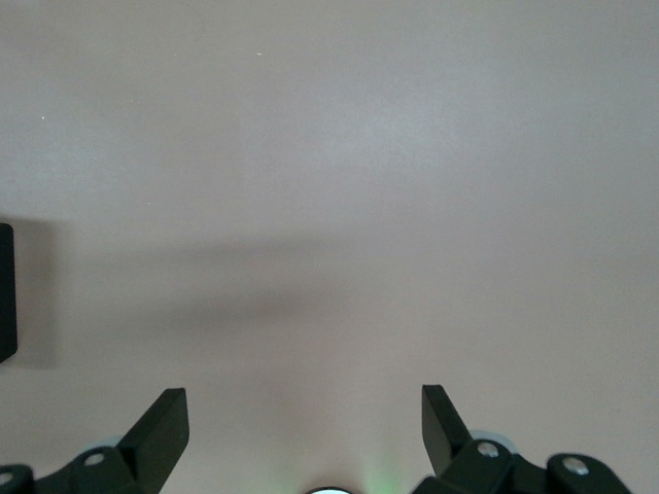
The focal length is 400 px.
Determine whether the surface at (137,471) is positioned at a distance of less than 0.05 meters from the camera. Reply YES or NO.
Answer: NO.
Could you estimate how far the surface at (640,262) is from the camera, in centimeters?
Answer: 63.2 centimeters.
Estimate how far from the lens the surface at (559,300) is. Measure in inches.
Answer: 25.4 inches.
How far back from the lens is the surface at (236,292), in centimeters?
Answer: 64.7 centimeters.
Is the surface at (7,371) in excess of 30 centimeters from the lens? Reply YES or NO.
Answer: YES.
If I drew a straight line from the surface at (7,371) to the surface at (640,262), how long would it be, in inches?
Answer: 42.0 inches.
